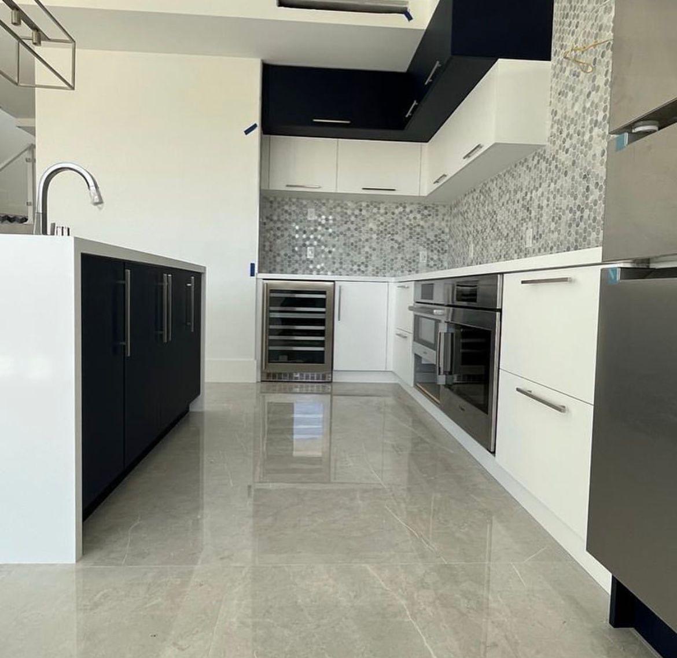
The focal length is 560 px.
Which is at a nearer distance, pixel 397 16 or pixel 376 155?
pixel 397 16

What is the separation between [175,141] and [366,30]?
62.8 inches

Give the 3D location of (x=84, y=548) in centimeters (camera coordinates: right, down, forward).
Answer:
(-70, 60, 154)

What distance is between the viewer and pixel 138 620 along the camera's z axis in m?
1.21

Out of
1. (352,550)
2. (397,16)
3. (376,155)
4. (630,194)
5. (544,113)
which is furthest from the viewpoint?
(376,155)

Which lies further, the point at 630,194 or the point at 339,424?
the point at 339,424

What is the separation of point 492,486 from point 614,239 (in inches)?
48.4

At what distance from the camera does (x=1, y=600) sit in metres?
1.28

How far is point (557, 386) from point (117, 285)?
138 cm

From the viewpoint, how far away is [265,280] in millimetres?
4312

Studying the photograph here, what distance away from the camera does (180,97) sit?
13.6 feet

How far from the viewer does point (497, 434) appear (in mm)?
2082

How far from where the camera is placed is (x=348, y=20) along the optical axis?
3.57 m

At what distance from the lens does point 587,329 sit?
4.70 ft

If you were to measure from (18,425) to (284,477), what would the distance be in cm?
102

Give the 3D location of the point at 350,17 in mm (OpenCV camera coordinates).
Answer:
(76, -1993, 3576)

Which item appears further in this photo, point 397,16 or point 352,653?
point 397,16

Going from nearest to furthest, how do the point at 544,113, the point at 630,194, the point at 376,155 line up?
1. the point at 630,194
2. the point at 544,113
3. the point at 376,155

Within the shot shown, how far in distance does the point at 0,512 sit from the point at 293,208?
149 inches

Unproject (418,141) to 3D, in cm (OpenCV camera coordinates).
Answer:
(66, -155, 463)

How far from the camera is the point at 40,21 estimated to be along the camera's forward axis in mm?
3785

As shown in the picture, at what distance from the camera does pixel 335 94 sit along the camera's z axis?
4293 mm

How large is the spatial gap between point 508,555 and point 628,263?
2.86ft
